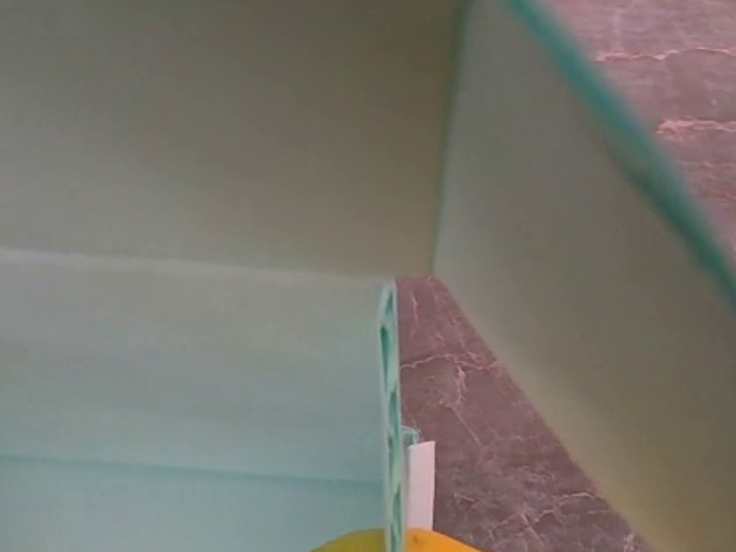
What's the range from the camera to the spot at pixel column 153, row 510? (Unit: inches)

It's about 7 in away.

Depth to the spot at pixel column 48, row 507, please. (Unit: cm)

It's about 18 cm away.

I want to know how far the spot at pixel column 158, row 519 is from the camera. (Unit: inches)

The depth is 7 in.

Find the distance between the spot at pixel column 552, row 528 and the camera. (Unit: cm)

18 cm, roughly.

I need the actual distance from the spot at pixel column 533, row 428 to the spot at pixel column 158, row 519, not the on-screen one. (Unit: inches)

The distance is about 4 in.

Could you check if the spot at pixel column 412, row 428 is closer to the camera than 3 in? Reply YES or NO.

NO.

